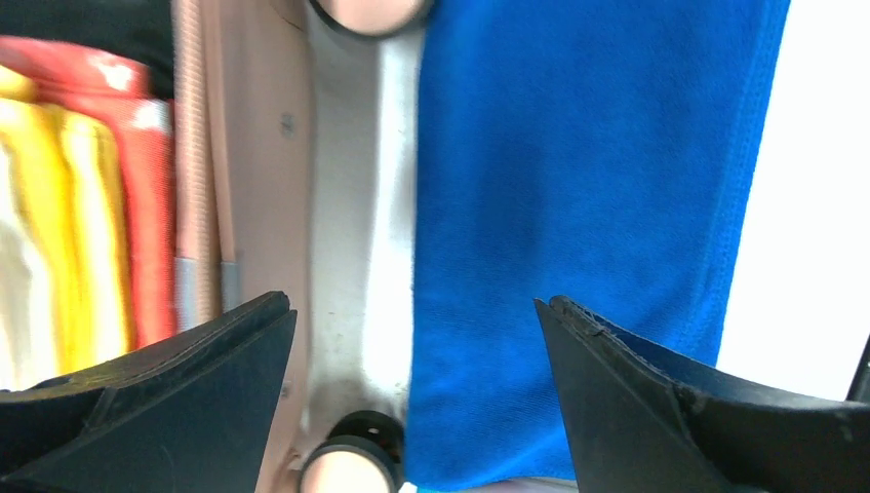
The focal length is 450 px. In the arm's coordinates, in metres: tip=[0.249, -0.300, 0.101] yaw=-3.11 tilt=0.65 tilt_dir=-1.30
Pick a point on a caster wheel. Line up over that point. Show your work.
Caster wheel: at (354, 462)
Going straight down, the gripper lands at: (451, 247)
Gap right in the picture ≈ -0.041 m
Gap up in the picture ≈ -0.104 m
Picture right, in the arm's axes = (cos(yaw), sin(yaw)) = (cos(-3.11), sin(-3.11)) = (-1.000, -0.032)
Picture up, in the arm's axes = (-sin(yaw), cos(yaw)) = (0.032, -1.000)
Move = gap right × picture right + gap up × picture up = -0.041 × (-1.000, -0.032) + (-0.104) × (0.032, -1.000) = (0.038, 0.105) m
Target = tip + move = (0.249, -0.300) + (0.038, 0.105) = (0.287, -0.195) m
Distance to move = √(0.038² + 0.105²) = 0.112 m
Lined up before the move (within 0.02 m)? 0.112 ≥ 0.02, so no
